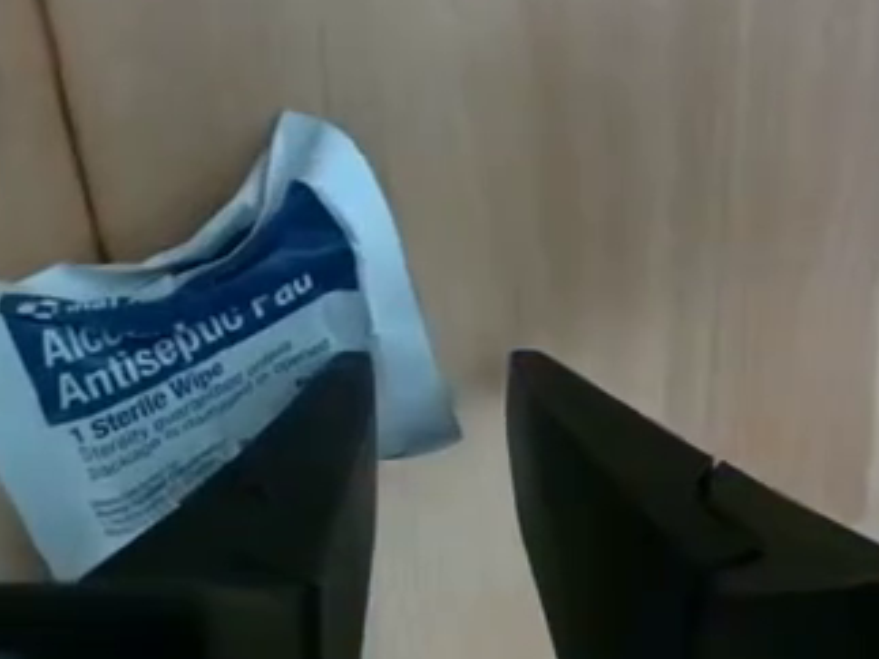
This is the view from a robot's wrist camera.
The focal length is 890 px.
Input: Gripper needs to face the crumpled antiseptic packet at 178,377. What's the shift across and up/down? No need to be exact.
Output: 33 mm to the left / 7 mm up.
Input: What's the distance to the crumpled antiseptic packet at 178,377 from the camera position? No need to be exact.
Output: Around 100 mm.
